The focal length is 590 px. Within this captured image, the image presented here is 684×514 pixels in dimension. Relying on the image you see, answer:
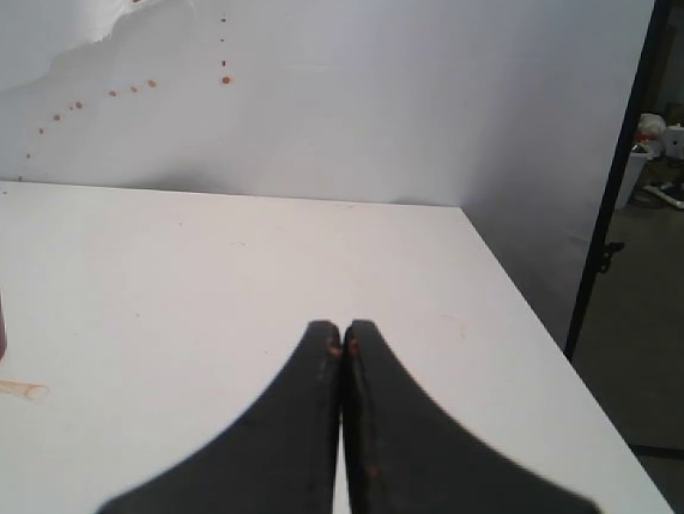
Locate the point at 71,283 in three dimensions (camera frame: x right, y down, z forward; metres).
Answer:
(-0.234, 0.023, 0.512)

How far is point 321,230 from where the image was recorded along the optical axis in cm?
66.4

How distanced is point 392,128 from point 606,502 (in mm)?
467

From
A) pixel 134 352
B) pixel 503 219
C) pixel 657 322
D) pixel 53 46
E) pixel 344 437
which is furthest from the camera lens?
pixel 657 322

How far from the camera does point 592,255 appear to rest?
0.791 m

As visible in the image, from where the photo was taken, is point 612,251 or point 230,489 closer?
point 230,489

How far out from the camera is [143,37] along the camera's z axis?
631mm

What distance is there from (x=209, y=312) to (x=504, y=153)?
42.8 centimetres

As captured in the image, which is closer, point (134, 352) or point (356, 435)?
point (356, 435)

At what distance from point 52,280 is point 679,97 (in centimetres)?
396.9

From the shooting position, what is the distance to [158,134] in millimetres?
689

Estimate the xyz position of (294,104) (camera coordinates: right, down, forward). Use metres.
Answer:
(-0.057, -0.180, 0.688)

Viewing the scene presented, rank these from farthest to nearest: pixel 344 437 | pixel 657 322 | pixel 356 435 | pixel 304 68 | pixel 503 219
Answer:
pixel 657 322
pixel 503 219
pixel 304 68
pixel 344 437
pixel 356 435

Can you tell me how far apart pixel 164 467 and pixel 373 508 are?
1.080ft

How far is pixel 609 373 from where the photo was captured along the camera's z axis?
1767mm

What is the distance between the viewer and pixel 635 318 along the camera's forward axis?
2070 mm

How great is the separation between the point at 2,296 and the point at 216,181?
29.9cm

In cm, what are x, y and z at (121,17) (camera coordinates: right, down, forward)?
(-23.4, -25.4, 61.6)

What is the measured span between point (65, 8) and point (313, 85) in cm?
26.5

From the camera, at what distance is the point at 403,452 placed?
71 mm

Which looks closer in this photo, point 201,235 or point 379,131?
point 201,235

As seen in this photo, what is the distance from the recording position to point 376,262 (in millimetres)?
611

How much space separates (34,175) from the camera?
0.688 metres
